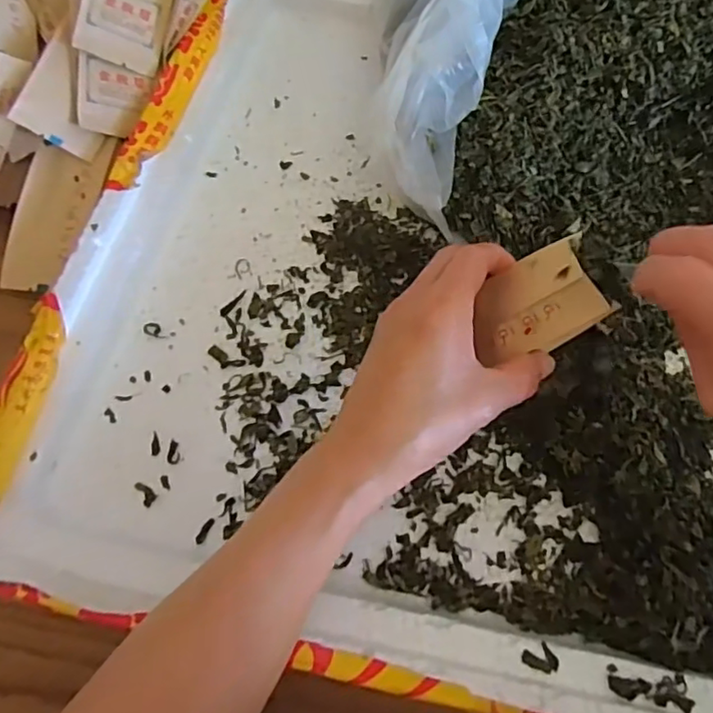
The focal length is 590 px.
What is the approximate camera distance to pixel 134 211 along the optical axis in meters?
0.382

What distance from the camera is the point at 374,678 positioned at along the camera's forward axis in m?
0.306

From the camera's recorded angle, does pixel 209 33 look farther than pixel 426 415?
Yes

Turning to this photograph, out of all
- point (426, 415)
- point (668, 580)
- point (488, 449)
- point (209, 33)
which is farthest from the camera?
point (209, 33)

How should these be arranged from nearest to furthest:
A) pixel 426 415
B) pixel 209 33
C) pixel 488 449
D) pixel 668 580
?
1. pixel 426 415
2. pixel 668 580
3. pixel 488 449
4. pixel 209 33

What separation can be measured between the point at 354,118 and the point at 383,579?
30.1 centimetres

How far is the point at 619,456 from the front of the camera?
32.4 cm

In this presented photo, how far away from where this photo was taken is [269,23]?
0.428 m

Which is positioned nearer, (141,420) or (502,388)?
(502,388)

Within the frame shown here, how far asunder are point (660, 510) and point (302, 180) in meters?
0.305

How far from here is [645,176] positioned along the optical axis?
1.166 feet

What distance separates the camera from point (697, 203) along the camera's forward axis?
0.364 metres

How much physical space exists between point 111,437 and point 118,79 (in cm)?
23.3

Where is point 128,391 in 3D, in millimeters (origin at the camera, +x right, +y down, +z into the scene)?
(-130, 14, 378)

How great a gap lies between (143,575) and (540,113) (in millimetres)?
327

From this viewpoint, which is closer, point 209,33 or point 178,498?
point 178,498

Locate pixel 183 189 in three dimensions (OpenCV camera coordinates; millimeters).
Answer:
(-112, -115, 398)

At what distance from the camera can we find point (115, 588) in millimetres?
333

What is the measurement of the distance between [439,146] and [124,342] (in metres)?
0.223

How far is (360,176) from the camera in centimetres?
40.5

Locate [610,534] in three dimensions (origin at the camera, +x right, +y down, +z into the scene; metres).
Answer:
(0.142, 0.095, 0.329)

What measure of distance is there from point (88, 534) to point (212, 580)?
0.325ft

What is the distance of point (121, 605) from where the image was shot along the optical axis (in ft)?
1.075
